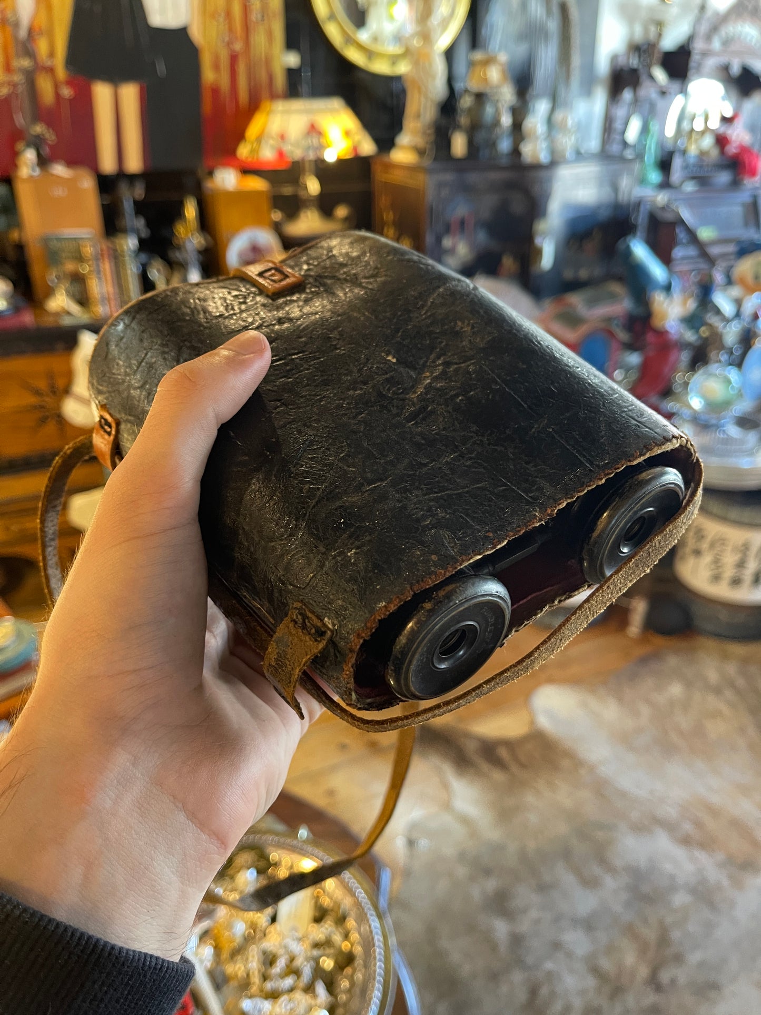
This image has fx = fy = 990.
depth of the display case seen at 511,215
A: 20.3 feet
B: 5.5 feet
C: 10.6 feet
D: 2.9 feet
C

What's the table lamp seen at 306,147's width?
A: 2.7 feet
B: 1.3 feet
C: 5.9 feet
B

Where along the depth axis is the table lamp seen at 306,147, counting from the camera?
A: 4.7 feet
B: 9.3 feet
C: 2.4 feet
B

